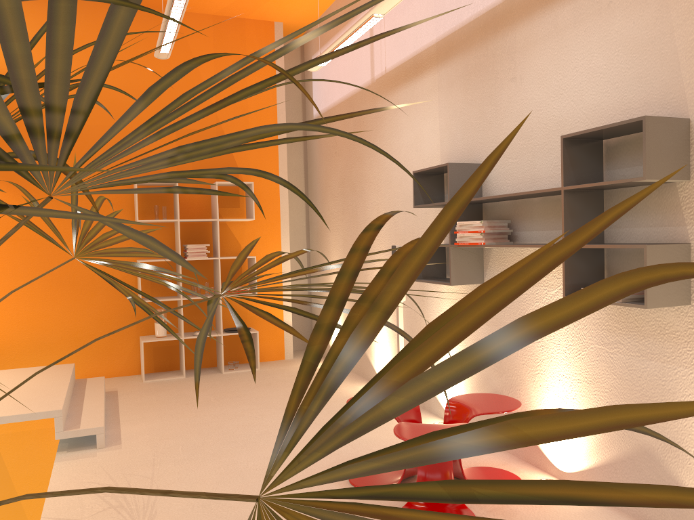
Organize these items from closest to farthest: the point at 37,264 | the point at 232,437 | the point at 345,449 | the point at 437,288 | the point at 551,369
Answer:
the point at 551,369
the point at 345,449
the point at 232,437
the point at 437,288
the point at 37,264

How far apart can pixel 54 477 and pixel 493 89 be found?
3578mm

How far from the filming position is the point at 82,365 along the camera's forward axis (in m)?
6.13

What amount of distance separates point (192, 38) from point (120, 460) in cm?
451

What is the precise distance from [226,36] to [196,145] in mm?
6188

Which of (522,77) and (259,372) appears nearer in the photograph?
(522,77)

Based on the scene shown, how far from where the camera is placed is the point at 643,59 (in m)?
2.73

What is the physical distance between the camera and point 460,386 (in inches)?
168

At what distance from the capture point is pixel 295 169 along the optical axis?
24.4ft

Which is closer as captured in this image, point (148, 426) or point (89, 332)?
point (148, 426)

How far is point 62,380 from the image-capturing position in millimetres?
4817

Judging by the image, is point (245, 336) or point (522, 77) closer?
point (245, 336)

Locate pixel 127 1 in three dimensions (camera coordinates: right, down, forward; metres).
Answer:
(-0.24, -0.28, 0.65)

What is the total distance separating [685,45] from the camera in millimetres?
2536

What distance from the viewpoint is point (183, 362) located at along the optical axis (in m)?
6.12

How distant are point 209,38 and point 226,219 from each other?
6.64ft

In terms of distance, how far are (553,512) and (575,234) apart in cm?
267

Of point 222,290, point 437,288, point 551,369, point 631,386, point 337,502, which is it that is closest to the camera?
point 337,502

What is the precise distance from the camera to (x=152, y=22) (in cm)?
631

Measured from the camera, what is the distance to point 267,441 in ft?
13.6

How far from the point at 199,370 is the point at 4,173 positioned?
5105 mm

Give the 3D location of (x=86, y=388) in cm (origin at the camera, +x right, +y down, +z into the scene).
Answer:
(-223, 111, 515)

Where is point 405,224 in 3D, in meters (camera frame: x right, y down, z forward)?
(0.48, -0.29, 4.97)
